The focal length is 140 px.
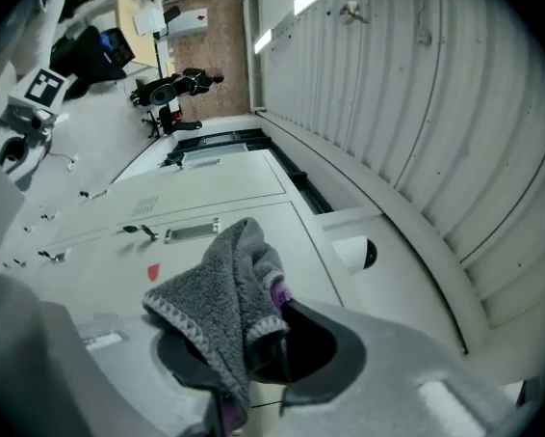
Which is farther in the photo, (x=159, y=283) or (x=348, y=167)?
(x=348, y=167)

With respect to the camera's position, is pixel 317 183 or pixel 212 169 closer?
pixel 212 169

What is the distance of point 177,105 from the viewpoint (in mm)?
2846

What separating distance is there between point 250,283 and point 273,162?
413 mm

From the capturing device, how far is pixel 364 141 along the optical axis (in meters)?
1.198

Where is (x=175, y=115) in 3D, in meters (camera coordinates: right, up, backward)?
(-2.357, 2.585, -2.721)

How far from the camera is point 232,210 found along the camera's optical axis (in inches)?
10.80

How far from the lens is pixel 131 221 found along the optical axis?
0.815 feet

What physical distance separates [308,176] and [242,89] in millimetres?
4154

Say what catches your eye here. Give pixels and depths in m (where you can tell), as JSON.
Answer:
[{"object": "cloth", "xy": [228, 308]}, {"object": "door", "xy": [194, 254], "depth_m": 0.204}]

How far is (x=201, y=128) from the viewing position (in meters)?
3.092

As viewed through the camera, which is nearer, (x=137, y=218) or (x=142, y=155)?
(x=137, y=218)

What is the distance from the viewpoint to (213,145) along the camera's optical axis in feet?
8.933

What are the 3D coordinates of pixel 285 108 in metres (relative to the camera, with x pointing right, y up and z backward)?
(0.308, 2.367, -2.712)

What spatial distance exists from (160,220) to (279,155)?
252.6 cm

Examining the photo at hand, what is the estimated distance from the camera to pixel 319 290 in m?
0.172

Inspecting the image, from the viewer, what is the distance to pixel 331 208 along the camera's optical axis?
1437mm

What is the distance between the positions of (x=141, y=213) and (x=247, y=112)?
5130 mm
